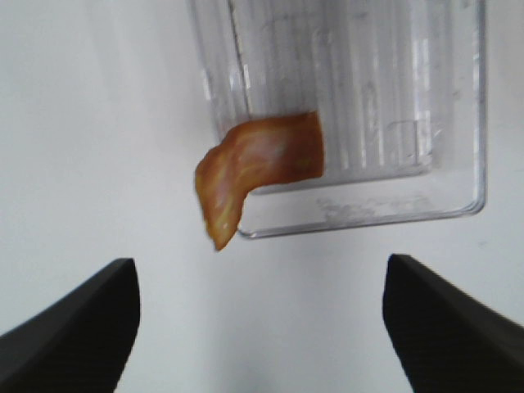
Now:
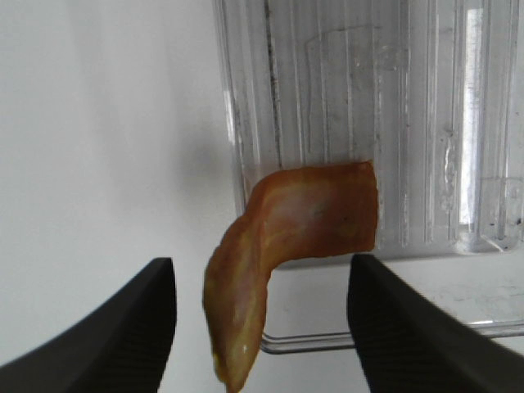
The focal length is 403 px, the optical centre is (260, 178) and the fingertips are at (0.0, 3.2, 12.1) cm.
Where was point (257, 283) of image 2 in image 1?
[234, 192]
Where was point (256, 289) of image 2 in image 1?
[233, 195]
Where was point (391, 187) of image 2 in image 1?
[332, 130]
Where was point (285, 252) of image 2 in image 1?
[257, 180]
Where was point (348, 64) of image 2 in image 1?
[293, 42]
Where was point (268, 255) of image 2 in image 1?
[245, 181]
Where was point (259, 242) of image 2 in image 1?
[234, 166]
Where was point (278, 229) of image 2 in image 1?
[251, 163]
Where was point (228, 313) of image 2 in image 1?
[212, 200]
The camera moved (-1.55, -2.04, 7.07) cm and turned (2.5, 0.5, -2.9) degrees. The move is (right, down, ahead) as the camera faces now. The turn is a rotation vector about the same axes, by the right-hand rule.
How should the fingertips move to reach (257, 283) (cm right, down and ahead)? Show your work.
In image 1: (234, 192)
Lens distortion: small
Without the rotation = (234, 192) rotated by (-2.5, -0.5, 2.9) degrees = (229, 208)
Shift in y = 208 - 283 = -75 px
Pixels from centre = 208 - 178 = 30 px
Depth = (focal length × move down - pixels from centre × move ahead) / shift = (403 × (-2.04) - 30 × 7.07) / (-75) = (-822.12 - 212.1) / (-75) = -1034.22 / (-75) = 13.8 cm
Right of the camera = (x - centre x) × depth / focal length = (257 - 260) × 13.8 / 403 = -0.1 cm
Down from the camera = (y - centre y) × depth / focal length = (283 - 178) × 13.8 / 403 = 3.6 cm
Offset = (right, down, depth) - fingertips = (-0.1, 3.6, 13.8) - (0.0, 3.2, 12.1) = (-0.1, 0.4, 1.7) cm
Would closing now pinch that exact spot? maybe
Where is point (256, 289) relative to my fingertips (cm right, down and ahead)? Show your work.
In image 1: (233, 195)
Lens distortion: small
Without the rotation = (233, 195) rotated by (-2.5, -0.5, 2.9) degrees = (228, 211)
Shift in y = 211 - 289 = -78 px
Pixels from centre = 211 - 178 = 33 px
Depth = (focal length × move down - pixels from centre × move ahead) / shift = (403 × (-2.04) - 33 × 7.07) / (-78) = (-822.12 - 233.31) / (-78) = -1055.43 / (-78) = 13.5 cm
Right of the camera = (x - centre x) × depth / focal length = (256 - 260) × 13.5 / 403 = -0.1 cm
Down from the camera = (y - centre y) × depth / focal length = (289 - 178) × 13.5 / 403 = 3.7 cm
Offset = (right, down, depth) - fingertips = (-0.1, 3.7, 13.5) - (0.0, 3.2, 12.1) = (-0.1, 0.5, 1.4) cm
Would closing now pinch that exact spot? maybe
